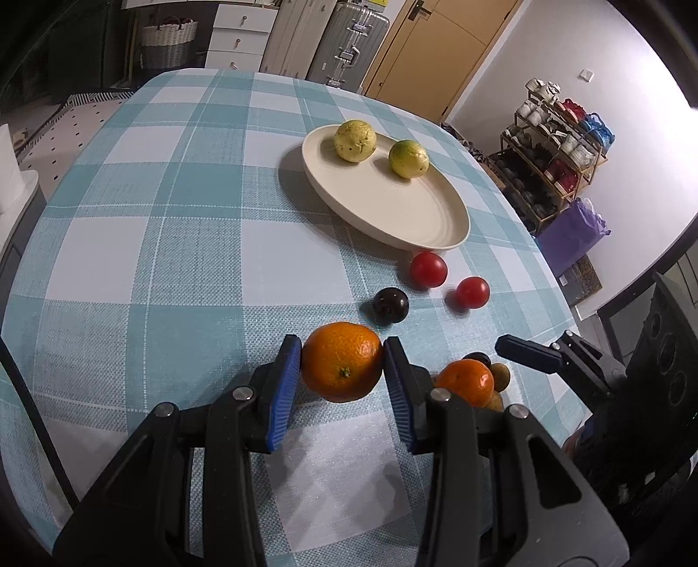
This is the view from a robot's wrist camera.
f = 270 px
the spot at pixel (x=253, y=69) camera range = 135 centimetres
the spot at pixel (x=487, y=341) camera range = 24 centimetres
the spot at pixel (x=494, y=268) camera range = 33 centimetres
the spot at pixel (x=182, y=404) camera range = 12 centimetres
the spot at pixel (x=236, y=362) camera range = 15 centimetres
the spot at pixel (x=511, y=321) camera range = 28 centimetres
